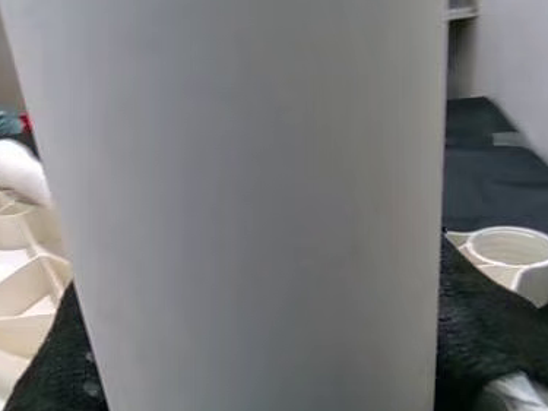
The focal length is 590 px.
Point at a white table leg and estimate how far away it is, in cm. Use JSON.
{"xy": [231, 180], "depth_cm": 5.6}
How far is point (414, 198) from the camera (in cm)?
6.1
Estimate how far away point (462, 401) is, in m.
0.063
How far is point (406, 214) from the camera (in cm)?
6.1
